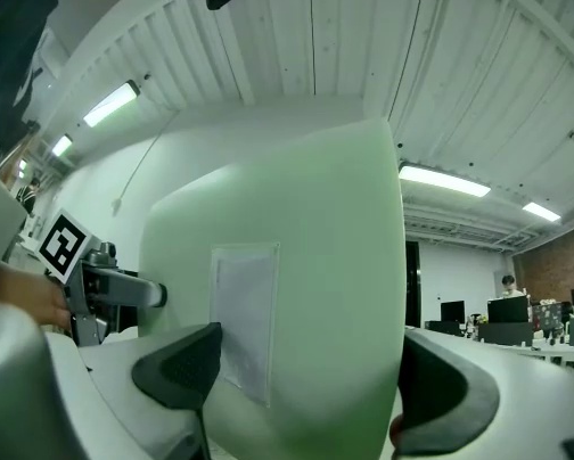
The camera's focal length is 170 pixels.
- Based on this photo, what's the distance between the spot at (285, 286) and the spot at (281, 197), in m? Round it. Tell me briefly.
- Measured point to point, the spot at (285, 286) and the spot at (281, 197) are 0.04 meters apart.
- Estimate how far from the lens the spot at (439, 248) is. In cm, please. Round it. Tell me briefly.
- Along the camera's viewing axis, the spot at (439, 248) is 325 centimeters out.
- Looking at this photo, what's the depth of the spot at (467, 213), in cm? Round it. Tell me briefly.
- The spot at (467, 213) sits 232 centimeters from the camera.
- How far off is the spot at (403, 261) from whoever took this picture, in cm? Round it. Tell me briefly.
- From the viewpoint of this photo, the spot at (403, 261) is 6 centimeters away.
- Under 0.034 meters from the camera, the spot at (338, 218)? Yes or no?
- No
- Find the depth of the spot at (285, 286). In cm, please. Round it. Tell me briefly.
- The camera is separated from the spot at (285, 286) by 8 centimeters.
